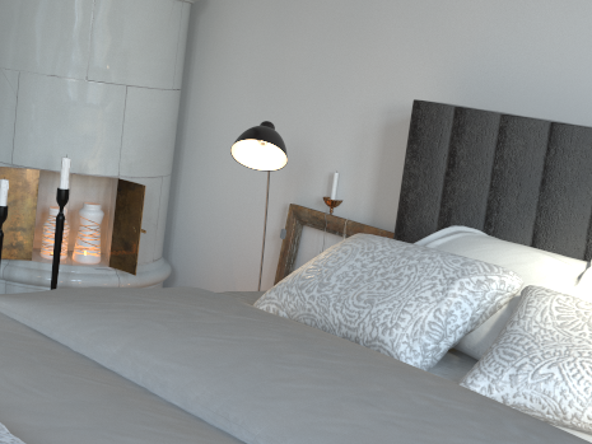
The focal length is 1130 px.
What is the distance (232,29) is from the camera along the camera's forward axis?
164 inches

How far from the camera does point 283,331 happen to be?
2.09 metres

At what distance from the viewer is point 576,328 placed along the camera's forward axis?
2078 mm

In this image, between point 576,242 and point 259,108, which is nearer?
point 576,242

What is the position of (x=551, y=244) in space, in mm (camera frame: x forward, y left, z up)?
(2812, -644, -58)

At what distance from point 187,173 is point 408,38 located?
49.3 inches

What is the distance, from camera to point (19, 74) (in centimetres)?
384

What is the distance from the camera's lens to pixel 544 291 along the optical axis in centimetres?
222

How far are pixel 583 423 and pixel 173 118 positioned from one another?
97.5 inches

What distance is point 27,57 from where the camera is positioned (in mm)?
3824

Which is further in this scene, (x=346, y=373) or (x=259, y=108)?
(x=259, y=108)

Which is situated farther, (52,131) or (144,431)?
(52,131)

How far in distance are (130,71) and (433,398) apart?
2.35 meters

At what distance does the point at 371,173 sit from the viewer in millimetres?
3577

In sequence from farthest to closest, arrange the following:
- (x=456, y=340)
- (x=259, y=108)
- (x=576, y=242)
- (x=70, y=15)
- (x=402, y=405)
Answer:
(x=259, y=108) → (x=70, y=15) → (x=576, y=242) → (x=456, y=340) → (x=402, y=405)

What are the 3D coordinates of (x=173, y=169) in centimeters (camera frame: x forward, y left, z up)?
(445, 48, 20)

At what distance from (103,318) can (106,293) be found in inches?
11.4

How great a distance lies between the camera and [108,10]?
12.5ft

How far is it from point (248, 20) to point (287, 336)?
7.36ft

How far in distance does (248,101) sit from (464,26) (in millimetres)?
1046

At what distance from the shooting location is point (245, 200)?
13.4 feet

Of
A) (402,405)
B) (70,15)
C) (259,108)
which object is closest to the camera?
(402,405)

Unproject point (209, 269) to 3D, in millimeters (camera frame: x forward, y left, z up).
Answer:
(4261, 324, -177)
